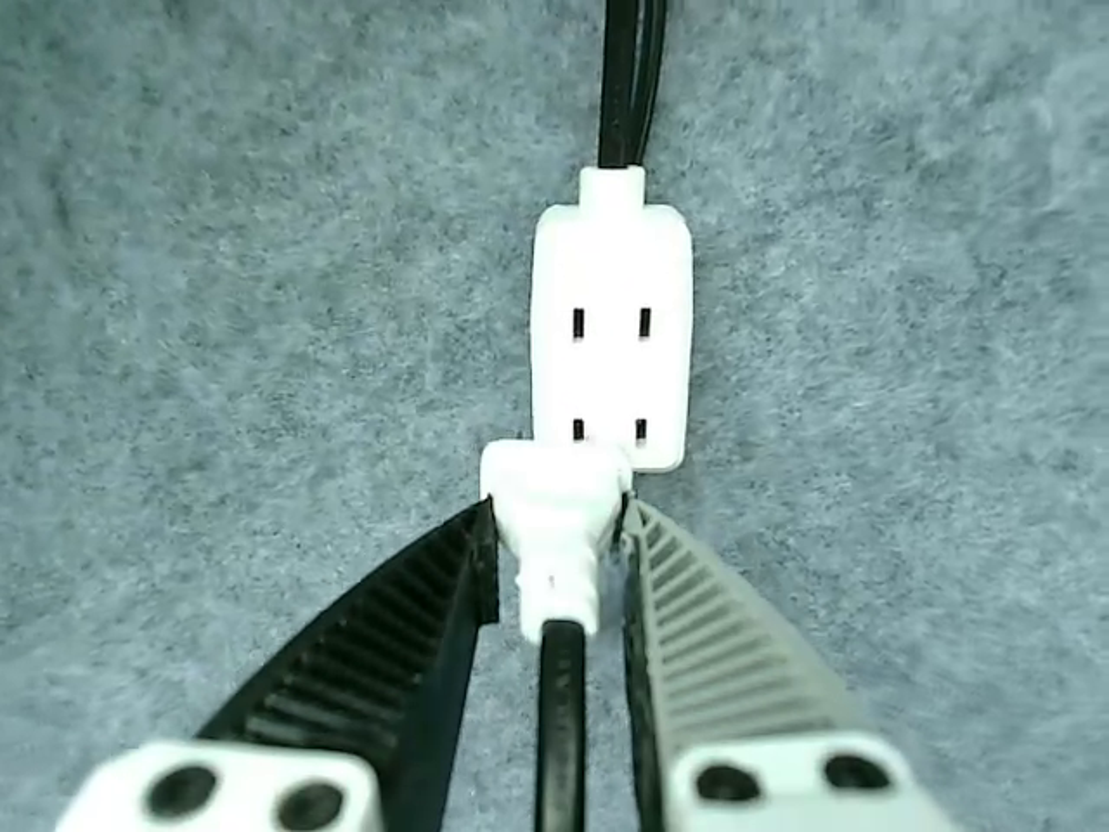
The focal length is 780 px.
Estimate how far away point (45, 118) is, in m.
0.158
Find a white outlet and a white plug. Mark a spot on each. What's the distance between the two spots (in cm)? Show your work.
White outlet: pixel (612, 330), depth ≈ 14.3 cm
White plug: pixel (550, 512), depth ≈ 12.8 cm
Difference in the image plane ≈ 3.3 cm
Depth difference = 14.3 - 12.8 = 1.5 cm
Distance = sqrt(difference in the image plane^2 + depth difference^2) = sqrt(3.3^2 + 1.5^2) = 3.6 cm
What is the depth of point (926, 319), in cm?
16.1
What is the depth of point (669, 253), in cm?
13.8
